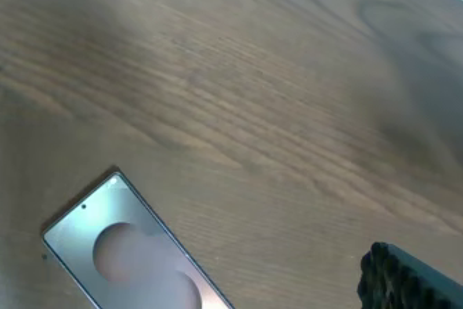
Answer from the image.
> How far do the fingertips need to slide left or right to match up with the phone in cm?
Left: 2.6 centimetres.
> need the TCP aimed at the phone, camera frame up or down?
Down.
